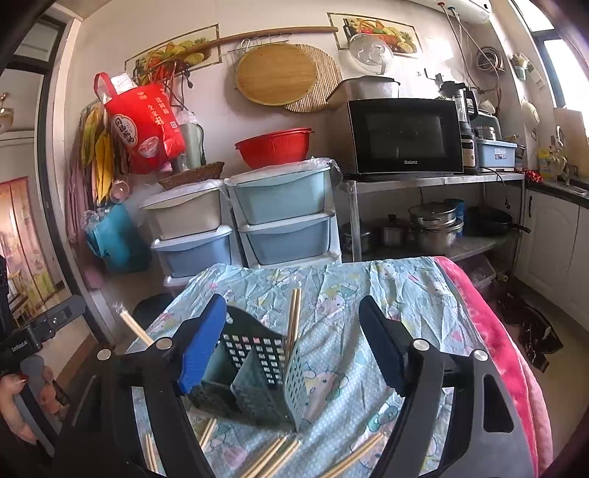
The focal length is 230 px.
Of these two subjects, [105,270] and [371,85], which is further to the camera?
[105,270]

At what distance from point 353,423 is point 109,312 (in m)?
1.671

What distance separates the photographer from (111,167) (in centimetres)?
84.5

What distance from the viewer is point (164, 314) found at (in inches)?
20.51

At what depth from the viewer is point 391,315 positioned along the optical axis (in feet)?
1.321

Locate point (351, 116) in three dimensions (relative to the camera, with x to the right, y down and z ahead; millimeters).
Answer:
(190, -407, 636)

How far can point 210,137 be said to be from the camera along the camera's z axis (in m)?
0.936

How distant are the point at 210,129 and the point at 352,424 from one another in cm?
114.4

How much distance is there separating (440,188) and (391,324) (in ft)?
4.442

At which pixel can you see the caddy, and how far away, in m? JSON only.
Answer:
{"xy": [254, 371], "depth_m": 0.250}

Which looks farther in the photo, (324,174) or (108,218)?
(108,218)

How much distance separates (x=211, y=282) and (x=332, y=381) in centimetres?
47.1

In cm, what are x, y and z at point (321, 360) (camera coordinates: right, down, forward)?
(4.7, 19.6, 33.5)

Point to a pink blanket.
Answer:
[497, 349]

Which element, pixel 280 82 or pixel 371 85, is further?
pixel 280 82

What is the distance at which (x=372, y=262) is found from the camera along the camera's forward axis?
0.617m

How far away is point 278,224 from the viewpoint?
0.738 m

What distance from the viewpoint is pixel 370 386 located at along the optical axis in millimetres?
264

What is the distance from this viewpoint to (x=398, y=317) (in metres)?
0.389
